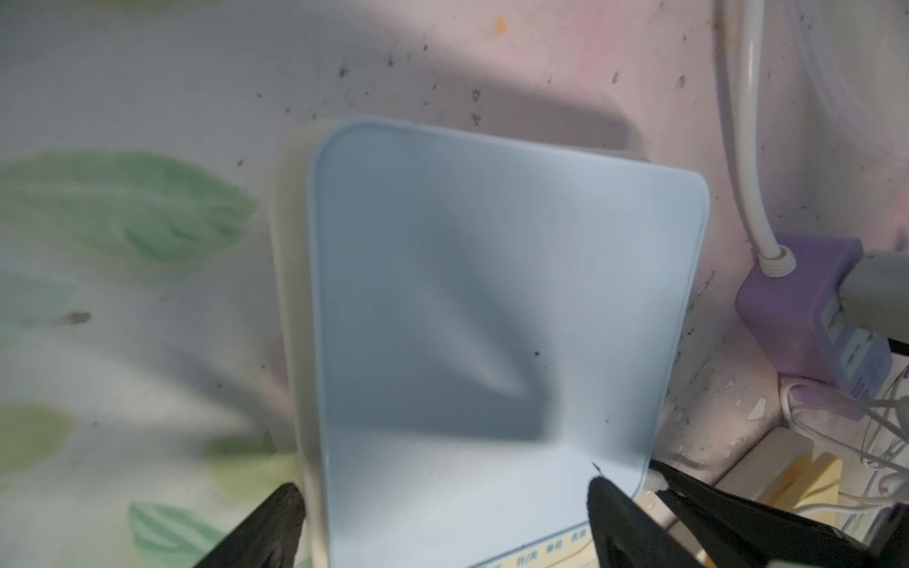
Operator question: how far should I jog the arm left/right and up/down to center on the purple power strip?
0.183 meters right and 0.010 meters up, roughly.

Going 0.12 meters along the direction the fingers point: short of the purple power strip still? (yes/no)
No.

